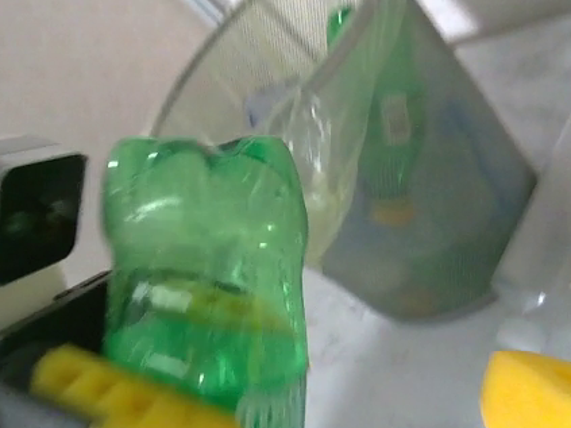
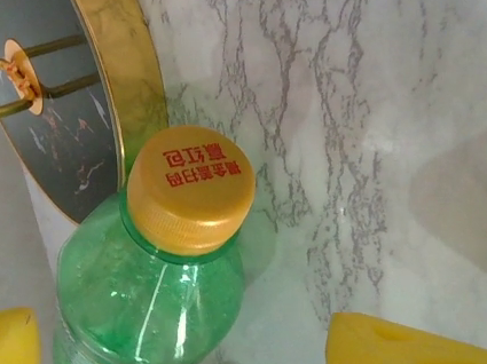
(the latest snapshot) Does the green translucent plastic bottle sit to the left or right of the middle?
left
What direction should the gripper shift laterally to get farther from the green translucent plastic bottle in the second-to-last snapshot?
left
